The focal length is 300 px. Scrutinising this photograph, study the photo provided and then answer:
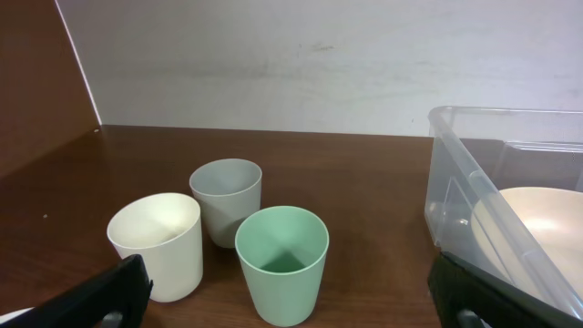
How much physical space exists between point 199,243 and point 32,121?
1.647 feet

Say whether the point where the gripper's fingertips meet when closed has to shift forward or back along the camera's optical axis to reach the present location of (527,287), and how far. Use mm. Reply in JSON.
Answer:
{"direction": "forward", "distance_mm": 48}

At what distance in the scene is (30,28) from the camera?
0.540 m

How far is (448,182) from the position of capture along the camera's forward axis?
11.56 inches

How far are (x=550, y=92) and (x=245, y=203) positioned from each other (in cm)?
59.1

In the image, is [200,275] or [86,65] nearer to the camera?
[200,275]

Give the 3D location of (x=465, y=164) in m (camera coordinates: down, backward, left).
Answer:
(0.000, -0.242, -0.142)

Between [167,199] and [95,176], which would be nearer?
[167,199]

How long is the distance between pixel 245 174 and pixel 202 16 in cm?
38.0

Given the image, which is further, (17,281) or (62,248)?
(62,248)

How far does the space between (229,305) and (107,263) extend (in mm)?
155

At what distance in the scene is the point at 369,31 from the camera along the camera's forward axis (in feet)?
1.746

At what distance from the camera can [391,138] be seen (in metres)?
0.599

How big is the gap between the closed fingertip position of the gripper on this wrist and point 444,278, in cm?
4.7

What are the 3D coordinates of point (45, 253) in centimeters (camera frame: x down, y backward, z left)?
(10.3, -33.9, 28.6)

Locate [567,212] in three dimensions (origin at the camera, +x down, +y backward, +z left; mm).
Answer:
(54, -330, -311)

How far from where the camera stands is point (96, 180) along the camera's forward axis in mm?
478

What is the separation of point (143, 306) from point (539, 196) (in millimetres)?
420

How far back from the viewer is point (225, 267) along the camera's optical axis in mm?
317

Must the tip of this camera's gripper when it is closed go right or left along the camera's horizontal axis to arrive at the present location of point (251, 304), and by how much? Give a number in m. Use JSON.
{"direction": "left", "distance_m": 0.037}

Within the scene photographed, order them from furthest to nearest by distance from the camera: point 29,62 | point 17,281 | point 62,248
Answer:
point 29,62 > point 62,248 > point 17,281

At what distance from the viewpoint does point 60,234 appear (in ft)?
1.206

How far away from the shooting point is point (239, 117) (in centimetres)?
64.6

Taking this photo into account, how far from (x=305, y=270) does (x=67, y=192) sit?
16.82 inches

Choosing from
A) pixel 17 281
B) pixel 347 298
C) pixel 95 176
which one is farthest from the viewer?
pixel 95 176

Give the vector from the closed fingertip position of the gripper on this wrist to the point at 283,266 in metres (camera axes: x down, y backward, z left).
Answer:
(0.069, -0.205, 0.008)

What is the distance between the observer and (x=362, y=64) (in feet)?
1.838
